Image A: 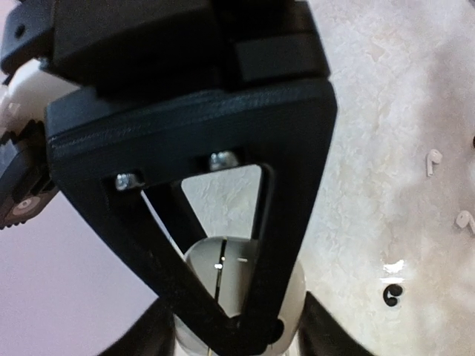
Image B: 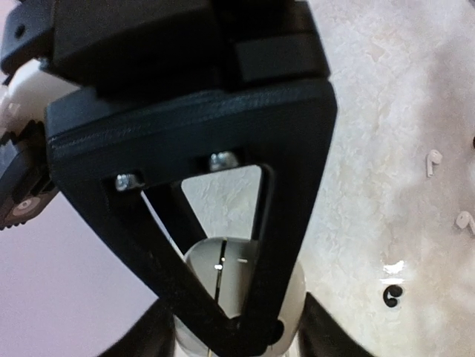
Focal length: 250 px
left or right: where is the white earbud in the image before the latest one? Right
